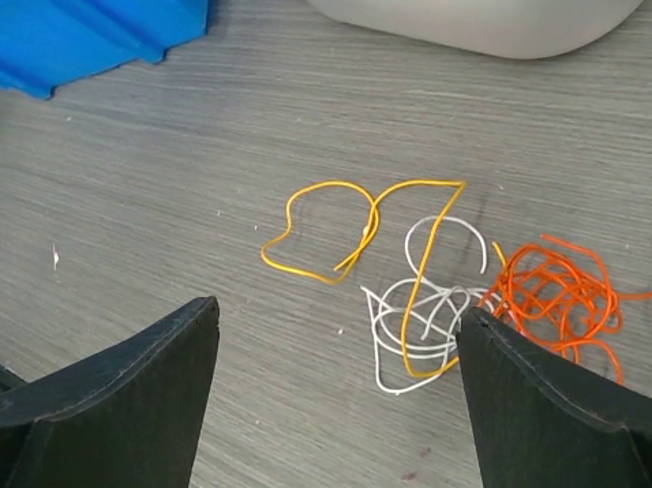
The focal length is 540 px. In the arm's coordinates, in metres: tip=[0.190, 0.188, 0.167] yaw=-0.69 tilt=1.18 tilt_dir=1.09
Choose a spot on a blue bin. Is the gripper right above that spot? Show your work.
Blue bin: pixel (36, 8)
Spot straight below the gripper: (470, 353)
Gap right in the image: about -0.260 m
Gap up in the image: about 0.234 m
Image right, in the arm's axes = (cos(yaw), sin(yaw)) = (cos(-0.69), sin(-0.69)) = (0.771, -0.637)
Image up, in the arm's axes = (-sin(yaw), cos(yaw)) = (0.637, 0.771)
Move = gap right * image right + gap up * image up = -0.260 * (0.771, -0.637) + 0.234 * (0.637, 0.771) = (-0.051, 0.346) m
New position = tip + move = (0.190, 0.188) + (-0.051, 0.346) = (0.139, 0.534) m
Distance to move = sqrt((-0.051)^2 + 0.346^2) = 0.350 m
Lined up (within 0.02 m)? 0.350 >= 0.02, so no
